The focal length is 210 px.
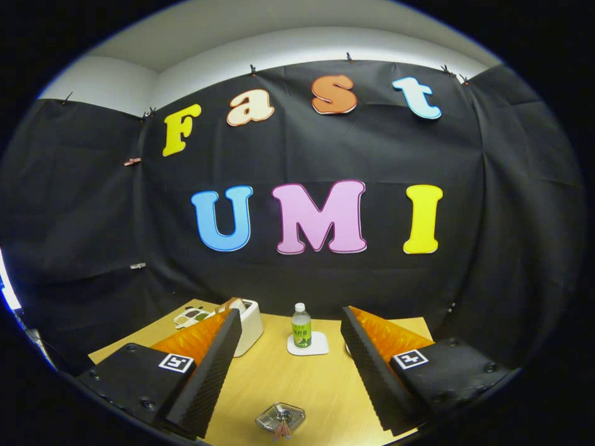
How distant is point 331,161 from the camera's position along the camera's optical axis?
78.6 cm

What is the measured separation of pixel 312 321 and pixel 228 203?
704 millimetres

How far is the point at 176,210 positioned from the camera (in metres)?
0.991

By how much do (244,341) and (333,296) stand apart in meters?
0.440

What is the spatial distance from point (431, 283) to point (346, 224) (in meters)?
0.516

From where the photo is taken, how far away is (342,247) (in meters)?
0.806

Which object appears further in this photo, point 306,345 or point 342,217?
point 342,217

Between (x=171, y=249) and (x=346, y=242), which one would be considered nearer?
(x=346, y=242)

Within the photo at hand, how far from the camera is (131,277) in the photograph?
934mm

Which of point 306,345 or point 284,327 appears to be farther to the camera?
point 284,327

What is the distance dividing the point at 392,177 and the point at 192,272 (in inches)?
44.63

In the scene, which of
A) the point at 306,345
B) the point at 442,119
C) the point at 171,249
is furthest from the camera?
the point at 171,249

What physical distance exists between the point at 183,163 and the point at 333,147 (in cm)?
78.0

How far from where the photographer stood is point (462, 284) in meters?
0.722

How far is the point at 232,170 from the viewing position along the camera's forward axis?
0.886 m

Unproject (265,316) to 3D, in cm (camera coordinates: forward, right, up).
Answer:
(86.2, -14.8, -49.8)

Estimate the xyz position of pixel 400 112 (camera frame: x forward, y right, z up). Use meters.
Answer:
(0.691, 0.451, 0.560)

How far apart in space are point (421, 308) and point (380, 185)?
0.681 meters

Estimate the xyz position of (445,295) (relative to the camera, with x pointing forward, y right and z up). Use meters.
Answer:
(0.744, 0.721, -0.390)

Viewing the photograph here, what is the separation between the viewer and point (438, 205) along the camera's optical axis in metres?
0.706

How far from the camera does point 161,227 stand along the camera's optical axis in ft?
3.407

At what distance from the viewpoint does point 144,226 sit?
1067mm

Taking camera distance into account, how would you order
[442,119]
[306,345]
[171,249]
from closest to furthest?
1. [306,345]
2. [442,119]
3. [171,249]
